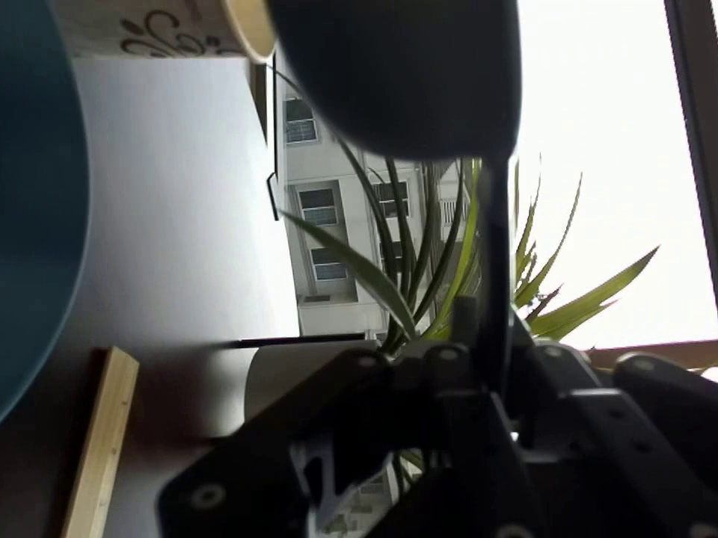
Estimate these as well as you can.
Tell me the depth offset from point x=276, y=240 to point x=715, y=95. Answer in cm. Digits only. 35.8
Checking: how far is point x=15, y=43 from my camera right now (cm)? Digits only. 18.2
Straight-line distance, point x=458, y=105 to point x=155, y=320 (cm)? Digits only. 29.0
